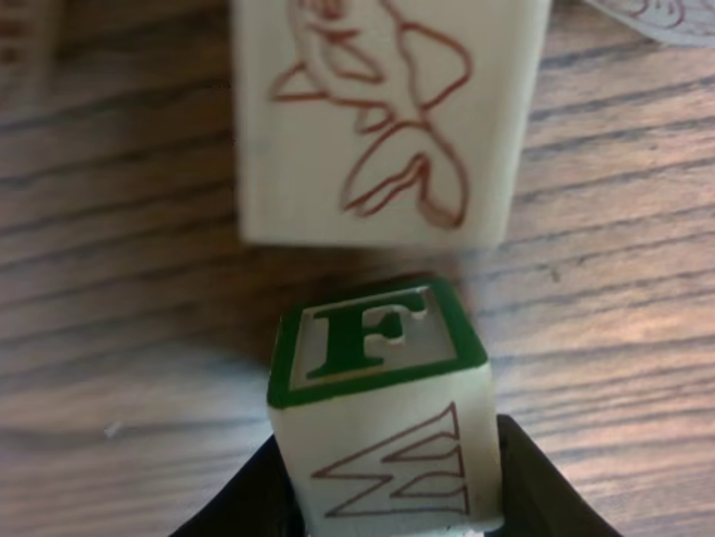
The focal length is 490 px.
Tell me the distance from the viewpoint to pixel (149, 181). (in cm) ~8.3 cm
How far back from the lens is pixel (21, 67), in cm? ~7.0 cm
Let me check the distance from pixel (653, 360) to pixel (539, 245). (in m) ~0.044 m
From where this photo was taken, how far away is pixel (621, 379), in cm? ~10.8 cm
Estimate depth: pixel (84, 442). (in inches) ~4.2 in
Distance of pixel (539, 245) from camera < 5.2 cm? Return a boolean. false
